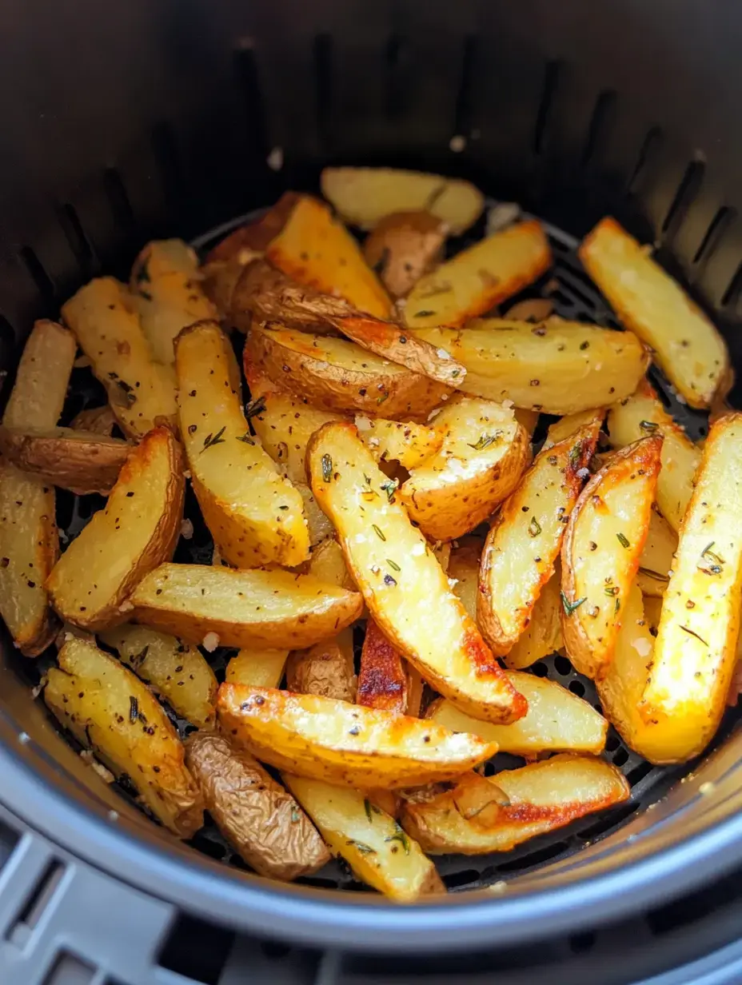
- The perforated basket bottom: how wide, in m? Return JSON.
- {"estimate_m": 0.179}
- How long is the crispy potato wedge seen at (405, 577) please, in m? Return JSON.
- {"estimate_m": 0.078}
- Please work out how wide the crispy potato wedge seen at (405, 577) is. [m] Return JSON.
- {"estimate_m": 0.018}
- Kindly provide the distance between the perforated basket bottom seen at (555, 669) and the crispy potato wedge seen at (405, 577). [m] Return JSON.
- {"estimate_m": 0.063}
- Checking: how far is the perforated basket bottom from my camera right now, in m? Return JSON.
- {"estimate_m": 0.352}
